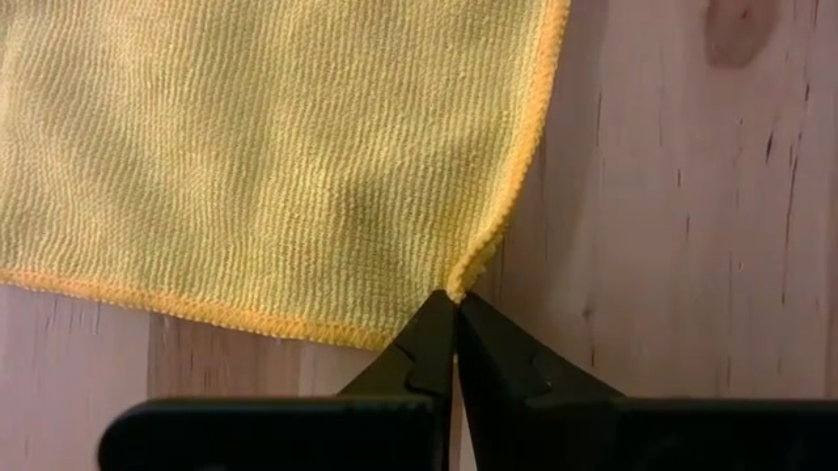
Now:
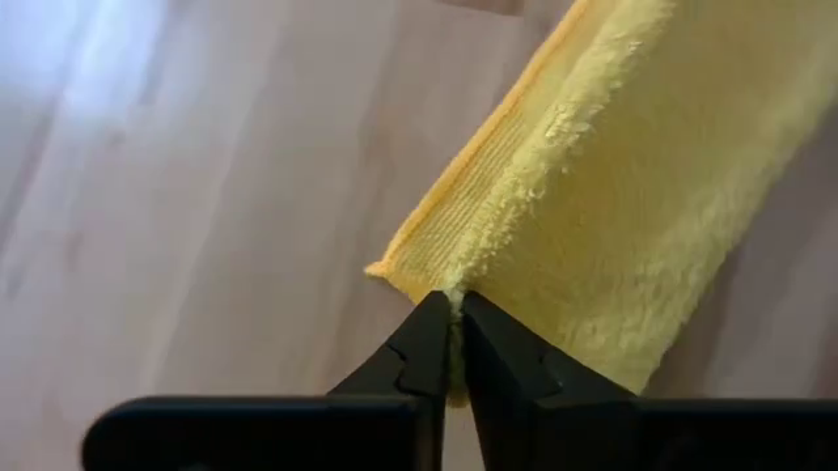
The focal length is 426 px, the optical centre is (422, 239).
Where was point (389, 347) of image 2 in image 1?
on the gripper
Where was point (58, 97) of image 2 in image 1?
out of view
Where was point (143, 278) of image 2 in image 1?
out of view
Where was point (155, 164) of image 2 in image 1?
out of view
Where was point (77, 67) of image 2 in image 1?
out of view
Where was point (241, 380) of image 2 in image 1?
out of view
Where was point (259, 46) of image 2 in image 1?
out of view
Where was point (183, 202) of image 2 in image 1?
out of view
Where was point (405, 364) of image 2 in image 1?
on the gripper
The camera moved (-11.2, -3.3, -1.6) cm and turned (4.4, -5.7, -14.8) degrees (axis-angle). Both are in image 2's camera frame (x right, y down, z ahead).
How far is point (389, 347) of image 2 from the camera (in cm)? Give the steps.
Match in image 1: it moves with the camera, so can't triangulate
Depth ≈ 7.2 cm
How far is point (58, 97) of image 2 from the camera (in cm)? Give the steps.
Match in image 1: out of view, so can't triangulate
Depth ≈ 17.4 cm
